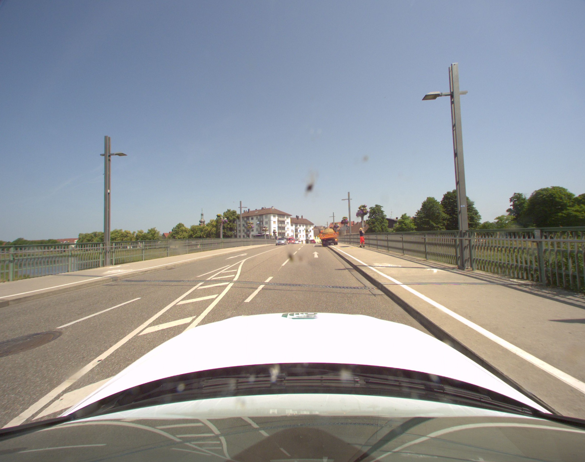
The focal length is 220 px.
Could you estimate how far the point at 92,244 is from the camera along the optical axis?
36.1ft

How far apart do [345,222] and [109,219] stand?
28.0 meters

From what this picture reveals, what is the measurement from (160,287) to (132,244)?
345 inches

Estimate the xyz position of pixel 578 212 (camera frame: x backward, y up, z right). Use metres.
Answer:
(-68.70, 5.45, 88.43)

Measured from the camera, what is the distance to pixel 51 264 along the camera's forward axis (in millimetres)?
9187

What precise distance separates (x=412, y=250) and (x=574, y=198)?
106151 mm

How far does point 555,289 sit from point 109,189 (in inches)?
691

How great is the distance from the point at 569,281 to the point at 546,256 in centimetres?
58

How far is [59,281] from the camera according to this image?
26.1 feet

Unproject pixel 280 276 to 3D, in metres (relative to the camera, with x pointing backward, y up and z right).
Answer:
(-8.18, -1.71, -0.60)

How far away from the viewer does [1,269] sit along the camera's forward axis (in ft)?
25.3

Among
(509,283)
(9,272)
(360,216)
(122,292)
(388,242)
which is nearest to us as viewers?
(509,283)

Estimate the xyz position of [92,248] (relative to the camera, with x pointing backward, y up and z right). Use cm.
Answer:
(-1092, -90, -1018)

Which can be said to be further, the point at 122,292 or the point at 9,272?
the point at 9,272

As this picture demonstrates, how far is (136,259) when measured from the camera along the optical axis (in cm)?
1359

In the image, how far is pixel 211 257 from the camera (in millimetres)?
16666

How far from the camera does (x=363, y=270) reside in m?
8.25

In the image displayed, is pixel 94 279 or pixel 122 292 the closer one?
pixel 122 292

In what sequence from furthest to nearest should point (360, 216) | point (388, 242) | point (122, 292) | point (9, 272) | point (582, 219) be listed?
1. point (582, 219)
2. point (360, 216)
3. point (388, 242)
4. point (9, 272)
5. point (122, 292)

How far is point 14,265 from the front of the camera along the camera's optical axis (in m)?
8.05

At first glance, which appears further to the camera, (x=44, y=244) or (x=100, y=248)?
(x=100, y=248)

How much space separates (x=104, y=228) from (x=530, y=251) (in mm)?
17028

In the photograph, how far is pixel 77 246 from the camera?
10.2 m
